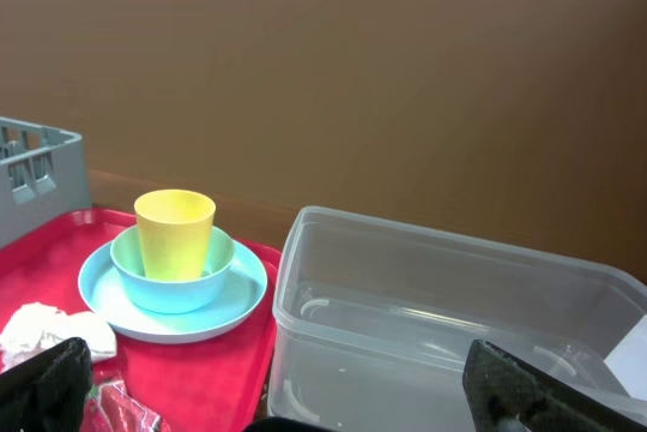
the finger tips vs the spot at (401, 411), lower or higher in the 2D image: higher
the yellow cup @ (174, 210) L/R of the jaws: left
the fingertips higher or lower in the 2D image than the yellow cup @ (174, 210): lower
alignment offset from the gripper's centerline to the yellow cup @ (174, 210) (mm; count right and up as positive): (-103, -83)
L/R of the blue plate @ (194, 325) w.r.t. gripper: left
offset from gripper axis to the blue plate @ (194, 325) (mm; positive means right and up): (-76, -163)
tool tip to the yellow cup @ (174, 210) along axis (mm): 276
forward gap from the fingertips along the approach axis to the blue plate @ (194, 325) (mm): 202
